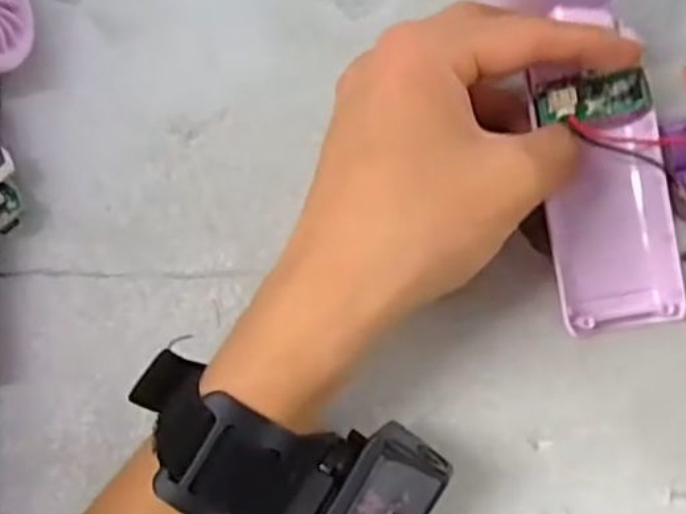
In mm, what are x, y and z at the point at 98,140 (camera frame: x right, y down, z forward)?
(-96, -45, 302)

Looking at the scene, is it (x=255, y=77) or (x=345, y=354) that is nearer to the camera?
(x=345, y=354)

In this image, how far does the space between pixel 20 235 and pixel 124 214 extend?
4.1 cm

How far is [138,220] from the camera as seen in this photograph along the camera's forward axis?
296mm

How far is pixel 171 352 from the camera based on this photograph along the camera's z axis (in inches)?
9.55

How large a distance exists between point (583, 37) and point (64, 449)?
229mm

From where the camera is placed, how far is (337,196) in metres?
0.222

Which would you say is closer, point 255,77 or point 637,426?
point 637,426

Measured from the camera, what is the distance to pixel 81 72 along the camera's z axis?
307 mm

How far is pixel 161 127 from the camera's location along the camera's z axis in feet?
0.989

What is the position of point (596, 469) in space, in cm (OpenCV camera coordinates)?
(9.0, 7.6, 26.3)

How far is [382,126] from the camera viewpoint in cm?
22.3

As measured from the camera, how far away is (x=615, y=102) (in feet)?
0.877

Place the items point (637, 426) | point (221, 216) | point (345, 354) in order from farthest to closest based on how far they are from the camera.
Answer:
point (221, 216) → point (637, 426) → point (345, 354)

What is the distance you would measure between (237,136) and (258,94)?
0.060 ft

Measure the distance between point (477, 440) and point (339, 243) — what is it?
10.1 centimetres

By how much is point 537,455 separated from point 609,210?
92 mm

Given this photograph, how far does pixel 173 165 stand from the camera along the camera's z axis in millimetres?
298

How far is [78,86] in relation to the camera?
30.6 cm

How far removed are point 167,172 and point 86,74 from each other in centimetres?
5.2

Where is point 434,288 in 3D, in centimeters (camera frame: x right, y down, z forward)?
(2.7, 1.0, 22.1)

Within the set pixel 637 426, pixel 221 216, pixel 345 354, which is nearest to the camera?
pixel 345 354

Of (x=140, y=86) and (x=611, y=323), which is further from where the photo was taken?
(x=140, y=86)
